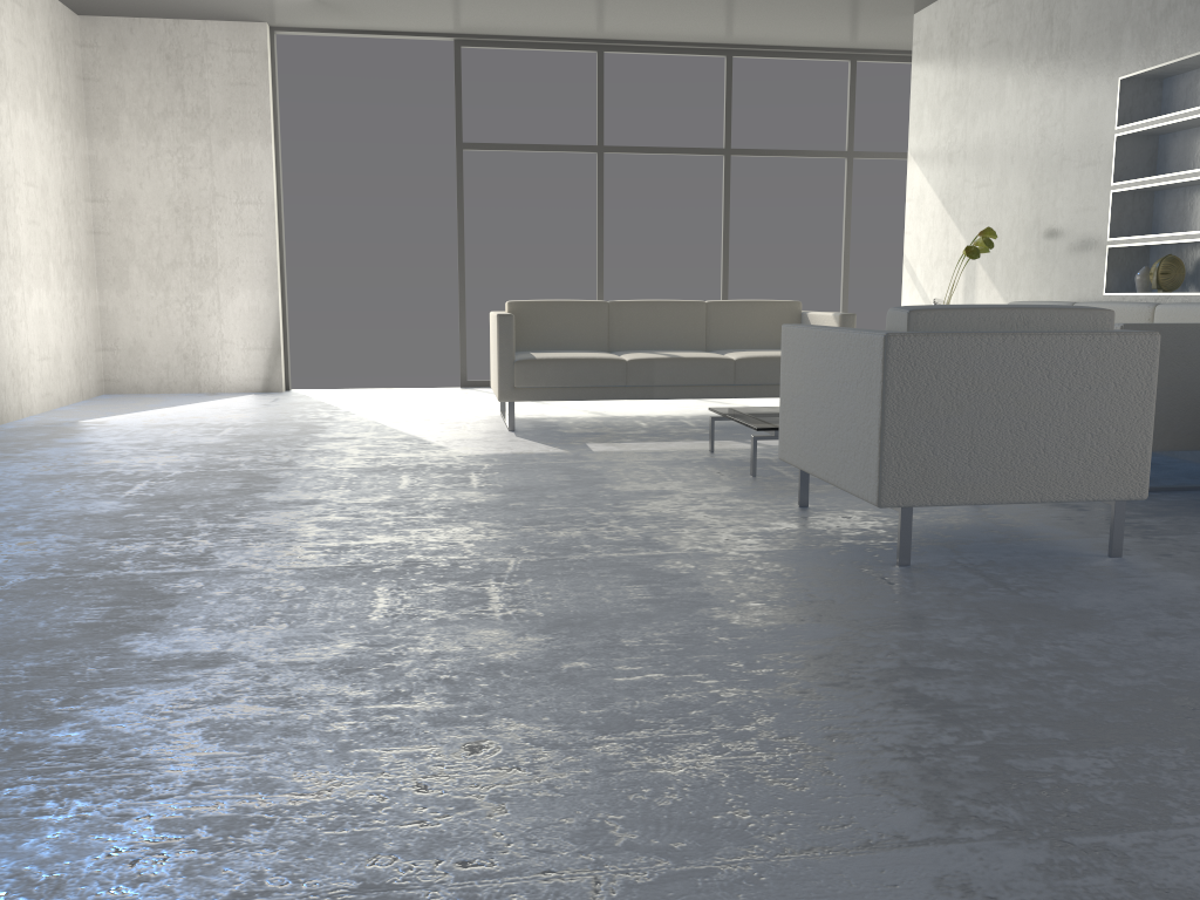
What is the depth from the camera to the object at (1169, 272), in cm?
463.4
